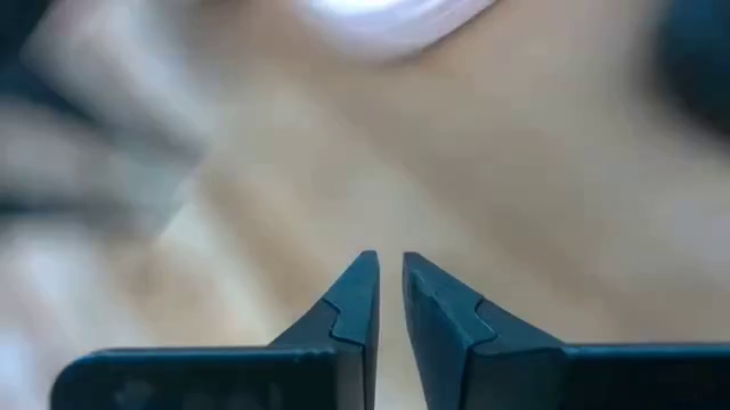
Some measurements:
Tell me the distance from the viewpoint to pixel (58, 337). Depth: 7.3in.
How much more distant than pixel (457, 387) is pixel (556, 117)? Approximately 2.0in.
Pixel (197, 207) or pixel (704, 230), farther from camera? That's pixel (197, 207).
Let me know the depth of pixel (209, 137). I'd say 6.6in.
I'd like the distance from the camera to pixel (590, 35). I'd say 4.6in.
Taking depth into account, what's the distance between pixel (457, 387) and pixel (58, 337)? 8.4in or so.
